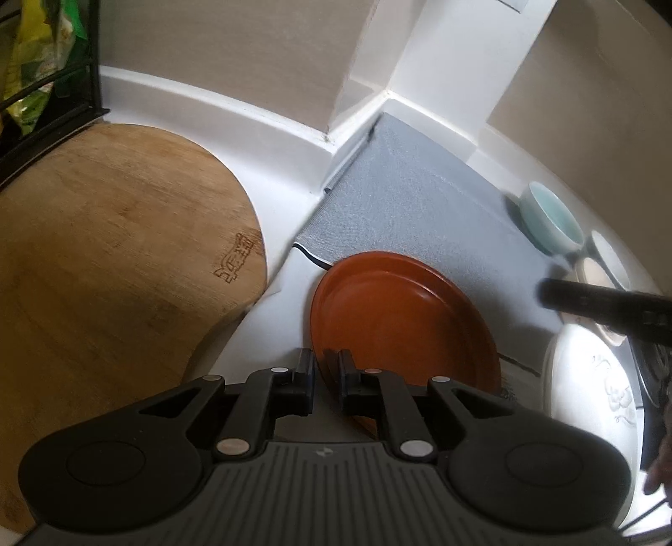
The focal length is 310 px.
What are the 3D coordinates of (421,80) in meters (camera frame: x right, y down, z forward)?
(0.129, -0.281, 0.359)

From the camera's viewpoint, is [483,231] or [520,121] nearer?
[483,231]

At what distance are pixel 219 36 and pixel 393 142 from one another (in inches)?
9.37

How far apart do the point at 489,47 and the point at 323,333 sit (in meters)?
0.414

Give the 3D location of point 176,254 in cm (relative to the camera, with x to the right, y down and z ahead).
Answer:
(-9.9, -1.8, 18.8)

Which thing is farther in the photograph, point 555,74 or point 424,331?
point 555,74

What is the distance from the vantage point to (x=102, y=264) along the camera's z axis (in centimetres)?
16.7

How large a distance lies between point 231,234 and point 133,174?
0.367 ft

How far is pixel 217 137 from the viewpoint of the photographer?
0.264 meters

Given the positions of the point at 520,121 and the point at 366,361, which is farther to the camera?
the point at 520,121

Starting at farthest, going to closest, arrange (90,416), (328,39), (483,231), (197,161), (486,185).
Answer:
(486,185)
(483,231)
(197,161)
(328,39)
(90,416)

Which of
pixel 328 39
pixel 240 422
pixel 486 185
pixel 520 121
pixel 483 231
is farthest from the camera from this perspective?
pixel 520 121

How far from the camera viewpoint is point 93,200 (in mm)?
189

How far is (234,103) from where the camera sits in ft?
0.797

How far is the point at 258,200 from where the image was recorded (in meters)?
0.258

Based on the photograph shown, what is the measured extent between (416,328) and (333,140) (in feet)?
0.553

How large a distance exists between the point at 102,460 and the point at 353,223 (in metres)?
0.241

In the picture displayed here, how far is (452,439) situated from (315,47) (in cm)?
25.1

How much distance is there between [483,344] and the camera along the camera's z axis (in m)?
0.204

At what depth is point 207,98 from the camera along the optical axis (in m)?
0.242

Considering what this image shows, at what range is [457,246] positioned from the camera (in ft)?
0.979

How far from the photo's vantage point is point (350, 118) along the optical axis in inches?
11.29

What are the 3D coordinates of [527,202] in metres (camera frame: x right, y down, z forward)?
(0.274, -0.110, 0.362)
